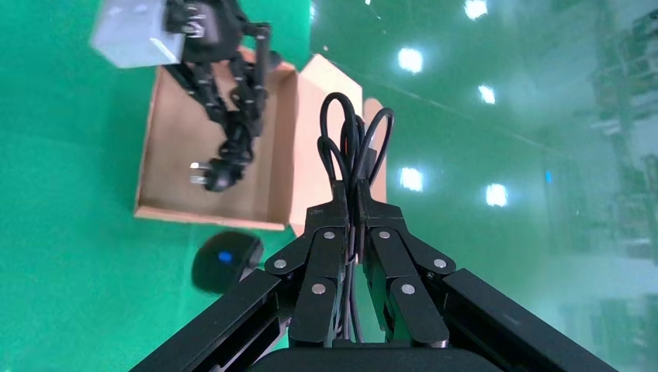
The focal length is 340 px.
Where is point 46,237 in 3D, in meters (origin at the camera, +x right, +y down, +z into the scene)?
(-0.298, 0.050, 0.351)

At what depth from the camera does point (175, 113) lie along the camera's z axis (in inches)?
17.46

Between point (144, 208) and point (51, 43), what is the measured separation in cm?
21.4

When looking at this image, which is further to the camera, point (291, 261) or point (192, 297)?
point (192, 297)

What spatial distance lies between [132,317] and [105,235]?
3.87 inches

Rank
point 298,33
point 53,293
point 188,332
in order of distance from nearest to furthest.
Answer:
point 188,332 < point 53,293 < point 298,33

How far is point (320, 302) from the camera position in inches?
3.34

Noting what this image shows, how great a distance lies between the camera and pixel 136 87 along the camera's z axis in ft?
1.389

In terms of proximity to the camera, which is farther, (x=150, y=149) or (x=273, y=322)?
(x=150, y=149)

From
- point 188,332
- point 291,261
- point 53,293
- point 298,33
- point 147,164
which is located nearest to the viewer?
point 188,332

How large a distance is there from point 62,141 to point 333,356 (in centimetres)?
43.6

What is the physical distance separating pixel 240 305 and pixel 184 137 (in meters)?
0.411

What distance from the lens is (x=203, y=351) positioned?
0.072 m

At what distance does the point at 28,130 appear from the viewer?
1.173 ft

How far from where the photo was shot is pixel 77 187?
1.223 feet

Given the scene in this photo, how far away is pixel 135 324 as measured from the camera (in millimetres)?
383

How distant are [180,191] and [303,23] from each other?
0.359 m

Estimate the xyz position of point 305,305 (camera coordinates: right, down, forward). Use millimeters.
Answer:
(-6, 29, 84)

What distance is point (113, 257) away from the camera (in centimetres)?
38.1

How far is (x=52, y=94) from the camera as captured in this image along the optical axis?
0.374 m

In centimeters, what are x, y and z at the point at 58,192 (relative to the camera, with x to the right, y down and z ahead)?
(-29.5, 0.3, 36.3)

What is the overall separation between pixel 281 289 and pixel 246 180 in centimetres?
40.4

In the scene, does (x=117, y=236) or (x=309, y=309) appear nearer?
(x=309, y=309)
